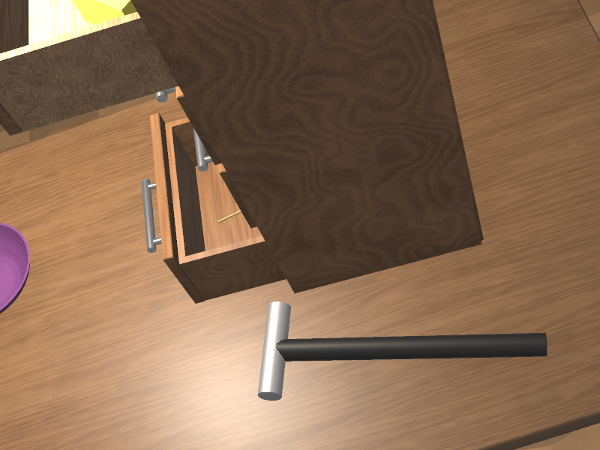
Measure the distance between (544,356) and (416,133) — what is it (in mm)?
290

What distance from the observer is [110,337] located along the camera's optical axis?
4.176 ft

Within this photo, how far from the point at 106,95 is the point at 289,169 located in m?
0.201

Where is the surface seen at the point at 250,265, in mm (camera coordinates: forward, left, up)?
(1204, 56, -46)

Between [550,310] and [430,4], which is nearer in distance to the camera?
[430,4]

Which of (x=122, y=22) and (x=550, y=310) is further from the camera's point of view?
(x=550, y=310)

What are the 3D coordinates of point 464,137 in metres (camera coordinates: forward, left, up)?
(1.292, -0.202, 0.107)

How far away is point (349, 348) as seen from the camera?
1158 mm

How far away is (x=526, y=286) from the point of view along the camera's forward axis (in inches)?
46.05

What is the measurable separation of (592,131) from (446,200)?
24.3cm

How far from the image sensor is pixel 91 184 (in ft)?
4.609

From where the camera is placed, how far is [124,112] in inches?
57.33

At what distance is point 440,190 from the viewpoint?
1.108 metres

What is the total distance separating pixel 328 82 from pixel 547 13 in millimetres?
533

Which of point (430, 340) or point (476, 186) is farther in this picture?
point (476, 186)

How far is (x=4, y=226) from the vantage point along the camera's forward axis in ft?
4.443

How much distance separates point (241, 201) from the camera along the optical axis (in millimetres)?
1094
